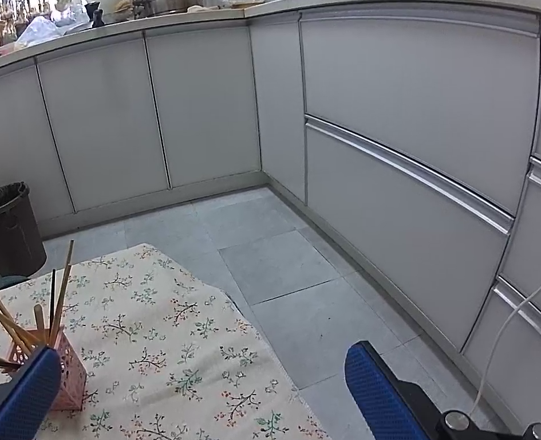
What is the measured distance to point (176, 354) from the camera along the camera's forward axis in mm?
470

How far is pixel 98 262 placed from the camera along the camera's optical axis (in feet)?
2.140

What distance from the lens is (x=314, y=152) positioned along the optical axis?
1.110 meters

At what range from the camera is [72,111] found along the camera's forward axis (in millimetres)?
1107

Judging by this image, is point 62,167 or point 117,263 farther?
point 62,167

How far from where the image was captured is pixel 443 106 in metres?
0.593

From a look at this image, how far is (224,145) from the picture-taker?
4.736 ft

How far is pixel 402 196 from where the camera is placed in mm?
776

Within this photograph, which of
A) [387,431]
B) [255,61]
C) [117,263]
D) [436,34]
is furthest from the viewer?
[255,61]

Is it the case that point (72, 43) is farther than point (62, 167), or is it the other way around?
point (62, 167)

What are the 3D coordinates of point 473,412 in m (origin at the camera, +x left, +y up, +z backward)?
(-0.480, -0.403, -0.607)

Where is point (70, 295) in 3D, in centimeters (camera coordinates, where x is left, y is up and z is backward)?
(36.8, -13.9, -56.8)

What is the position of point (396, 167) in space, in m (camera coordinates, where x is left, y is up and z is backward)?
(-0.292, 0.123, -0.770)

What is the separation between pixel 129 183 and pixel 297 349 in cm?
94.3

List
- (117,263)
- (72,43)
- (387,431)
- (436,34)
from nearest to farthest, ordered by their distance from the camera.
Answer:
(387,431) → (436,34) → (117,263) → (72,43)

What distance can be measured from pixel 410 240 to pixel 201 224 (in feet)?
2.690

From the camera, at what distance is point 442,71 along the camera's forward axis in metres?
0.565

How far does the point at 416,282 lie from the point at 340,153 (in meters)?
0.405

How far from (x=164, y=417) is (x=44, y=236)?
1.209 m

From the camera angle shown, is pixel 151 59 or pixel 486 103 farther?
pixel 151 59

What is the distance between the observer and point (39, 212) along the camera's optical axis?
1.203 meters

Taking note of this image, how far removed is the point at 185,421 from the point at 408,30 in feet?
2.540

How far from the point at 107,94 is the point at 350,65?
0.859m
